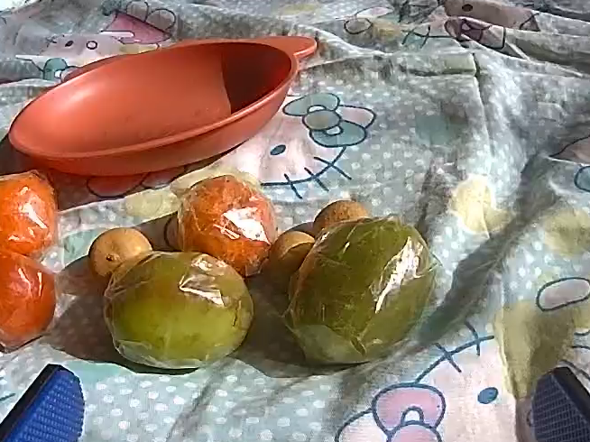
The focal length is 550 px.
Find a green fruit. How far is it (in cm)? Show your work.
Location: (361, 286)
Edges: (359, 220), (359, 362)
Span in the image = 362 - 220 = 142 px
Physical span ≈ 4.7 cm
Distance from the camera = focal length * physical span / span in the image = 550 * 4.7 / 142 = 18.2 cm
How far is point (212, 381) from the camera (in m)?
0.17
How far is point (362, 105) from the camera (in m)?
0.27
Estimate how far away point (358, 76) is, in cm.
28.0
